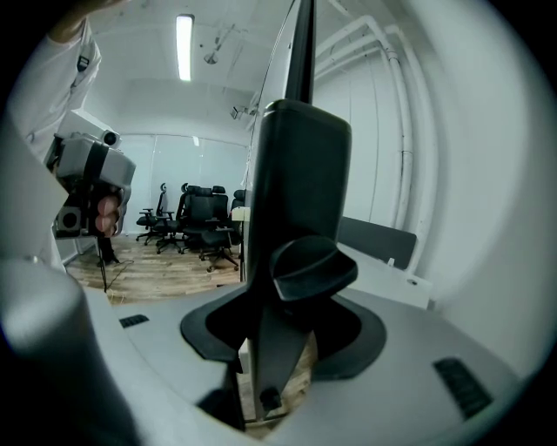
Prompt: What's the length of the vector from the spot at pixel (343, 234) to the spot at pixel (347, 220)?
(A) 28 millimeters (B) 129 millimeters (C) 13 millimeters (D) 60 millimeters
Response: (B)

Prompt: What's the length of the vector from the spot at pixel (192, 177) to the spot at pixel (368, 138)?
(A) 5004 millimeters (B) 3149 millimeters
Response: (B)

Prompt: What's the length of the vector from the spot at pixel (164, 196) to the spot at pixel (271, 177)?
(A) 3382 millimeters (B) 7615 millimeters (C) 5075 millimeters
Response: (A)

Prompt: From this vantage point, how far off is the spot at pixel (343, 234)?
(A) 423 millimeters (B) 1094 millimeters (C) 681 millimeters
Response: (B)

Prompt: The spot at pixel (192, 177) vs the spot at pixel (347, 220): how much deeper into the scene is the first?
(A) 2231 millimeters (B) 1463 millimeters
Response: (B)

